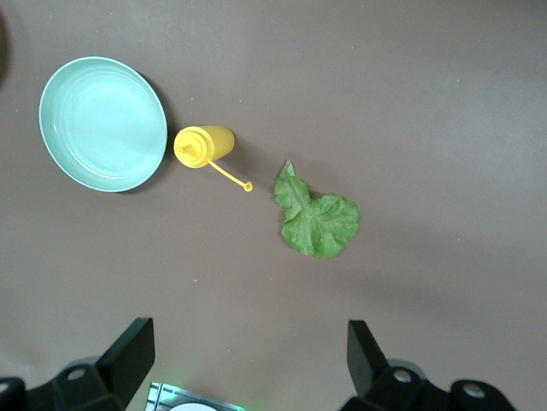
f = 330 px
If the image were flipped left-to-right, on which side of the yellow squeeze bottle at (200,145) would the green lettuce leaf be, right or left? -> left
To put a marker next to the green lettuce leaf on the side nearest the yellow squeeze bottle at (200,145), should it go on the left or right of the green lettuce leaf in the photo? -> left
